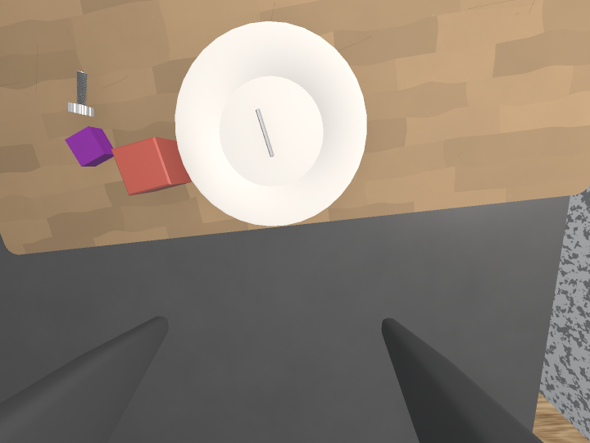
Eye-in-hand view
Seen from the camera, of the point at (249,230) and the cube at (151,166) the further one is the point at (249,230).
The distance from the camera to the bolt at (81,97) is 23.4 cm.
Of the point at (330,427) and the plate at (293,115), the one farther from the camera is the point at (330,427).
The block at (90,146) and the point at (47,223) are 11.6 cm apart.
In camera coordinates, the block at (90,146) has a depth of 23.8 cm.
From where the picture was taken, the point at (47,223) is about 27.6 cm away.
The point at (555,332) is at a depth of 38.1 cm.
In camera coordinates, the point at (153,410) has a depth of 32.8 cm.
